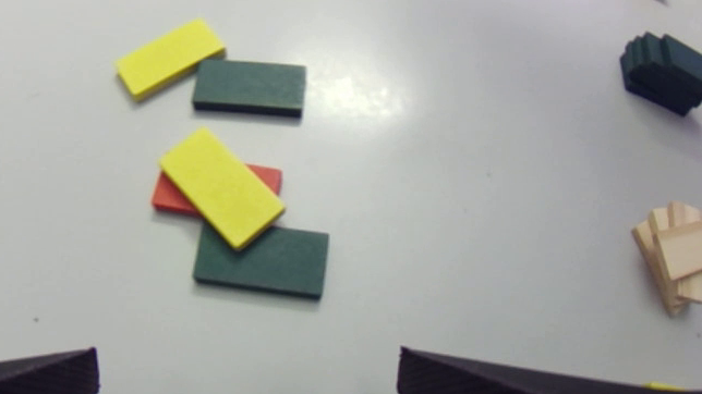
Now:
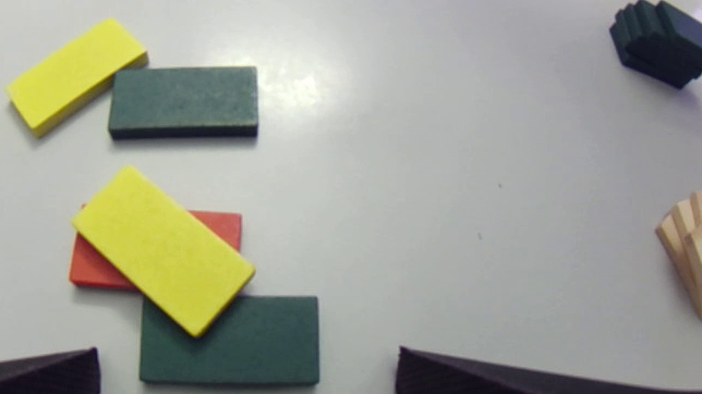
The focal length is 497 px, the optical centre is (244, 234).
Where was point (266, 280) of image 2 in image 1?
[293, 219]
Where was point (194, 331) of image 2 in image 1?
[236, 244]
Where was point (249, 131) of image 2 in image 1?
[295, 113]
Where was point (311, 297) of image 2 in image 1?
[324, 234]
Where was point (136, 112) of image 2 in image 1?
[213, 91]
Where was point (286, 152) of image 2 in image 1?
[321, 133]
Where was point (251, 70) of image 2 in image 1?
[302, 68]
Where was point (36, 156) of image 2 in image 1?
[135, 115]
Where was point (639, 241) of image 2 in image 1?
[617, 241]
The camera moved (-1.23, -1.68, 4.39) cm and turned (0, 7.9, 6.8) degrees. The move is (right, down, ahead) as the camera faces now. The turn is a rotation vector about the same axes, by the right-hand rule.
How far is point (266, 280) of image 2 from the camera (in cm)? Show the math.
In image 1: (293, 219)
Lens distortion: small
With the camera's turn undone = (293, 219) rotated by (0, -7.9, -6.8) degrees = (222, 217)
Parallax in y = 217 - 280 = -63 px
Pixels from centre = 217 - 234 = -17 px
Depth = (focal length * move down - pixels from centre * move ahead) / parallax = (497 * (-1.68) - (-17) * 4.39) / (-63) = (-834.96 - (-74.63)) / (-63) = -760.33 / (-63) = 12.1 cm
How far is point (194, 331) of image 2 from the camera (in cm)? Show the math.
In image 1: (236, 244)
Lens distortion: small
With the camera's turn undone = (236, 244) rotated by (0, -7.9, -6.8) degrees = (168, 249)
Parallax in y = 249 - 331 = -82 px
Pixels from centre = 249 - 234 = 15 px
Depth = (focal length * move down - pixels from centre * move ahead) / parallax = (497 * (-1.68) - 15 * 4.39) / (-82) = (-834.96 - 65.85) / (-82) = -900.81 / (-82) = 11.0 cm
